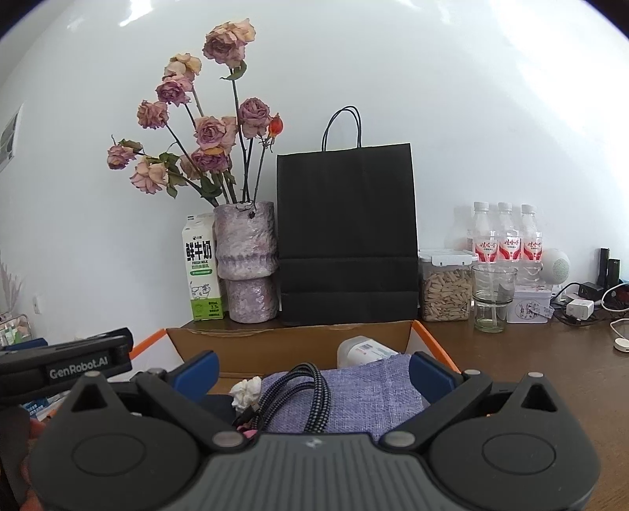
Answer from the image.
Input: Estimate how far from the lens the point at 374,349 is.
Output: 279 millimetres
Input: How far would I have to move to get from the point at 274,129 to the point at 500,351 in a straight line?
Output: 476 millimetres
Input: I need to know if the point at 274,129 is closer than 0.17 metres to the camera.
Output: No
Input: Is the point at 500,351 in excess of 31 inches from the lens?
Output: No
